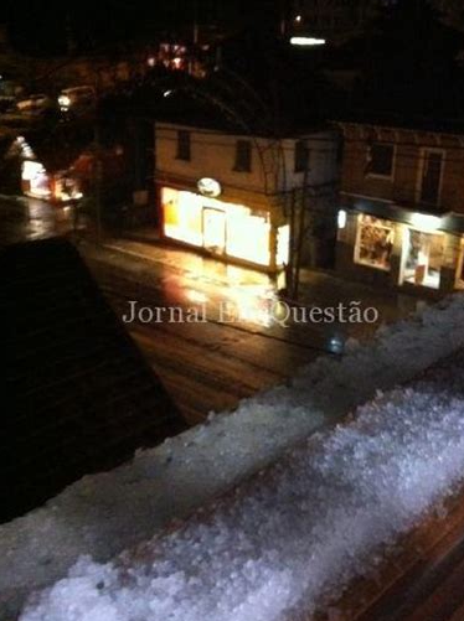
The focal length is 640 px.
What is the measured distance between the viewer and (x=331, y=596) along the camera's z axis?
1.34 m

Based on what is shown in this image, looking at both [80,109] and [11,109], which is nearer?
[11,109]

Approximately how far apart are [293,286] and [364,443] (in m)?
16.3

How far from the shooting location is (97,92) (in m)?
20.2

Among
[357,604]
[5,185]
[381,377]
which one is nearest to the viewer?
[357,604]

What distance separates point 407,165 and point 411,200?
103 centimetres

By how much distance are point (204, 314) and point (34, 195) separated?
14.0 m

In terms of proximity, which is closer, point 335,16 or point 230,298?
point 230,298

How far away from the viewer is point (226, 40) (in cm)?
2361

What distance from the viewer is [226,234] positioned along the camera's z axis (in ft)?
75.8

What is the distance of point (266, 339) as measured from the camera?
17133mm

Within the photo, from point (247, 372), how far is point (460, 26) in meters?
23.9

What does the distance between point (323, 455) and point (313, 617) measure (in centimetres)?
54

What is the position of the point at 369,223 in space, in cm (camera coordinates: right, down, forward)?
(437, -277, 2033)

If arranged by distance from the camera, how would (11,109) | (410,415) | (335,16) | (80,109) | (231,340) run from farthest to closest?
(335,16), (80,109), (231,340), (11,109), (410,415)

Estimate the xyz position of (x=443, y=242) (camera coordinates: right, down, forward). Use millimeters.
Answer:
(6191, -1996, 18603)

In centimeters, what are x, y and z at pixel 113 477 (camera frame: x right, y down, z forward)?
(-36, 51, 197)

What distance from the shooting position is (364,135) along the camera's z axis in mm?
19277

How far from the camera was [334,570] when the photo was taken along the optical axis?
1.40 metres

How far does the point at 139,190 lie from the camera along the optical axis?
28.1 meters

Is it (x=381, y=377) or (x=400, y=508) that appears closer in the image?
(x=400, y=508)

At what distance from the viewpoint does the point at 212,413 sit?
2.33m

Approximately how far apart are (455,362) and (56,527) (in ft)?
5.11
